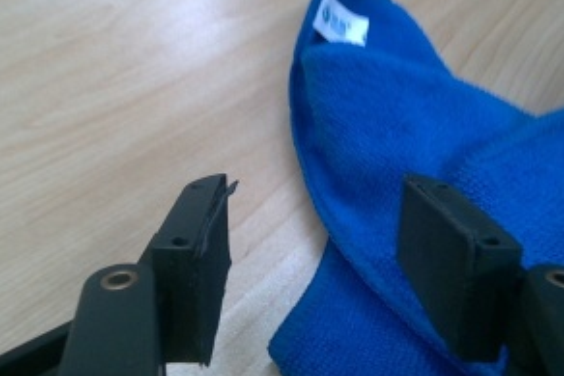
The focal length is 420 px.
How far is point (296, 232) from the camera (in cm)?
16.0
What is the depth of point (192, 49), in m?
0.214
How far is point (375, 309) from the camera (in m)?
0.117
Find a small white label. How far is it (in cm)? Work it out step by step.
Location: (340, 24)
Endpoints: (320, 8), (365, 42)
Size in pixels = √((365 - 320)² + (42 - 8)²) = 56 px
Actual size ≈ 2.8 cm
Depth = focal length × actual size / size in pixels = 420 × 2.8 / 56 = 21.0 cm
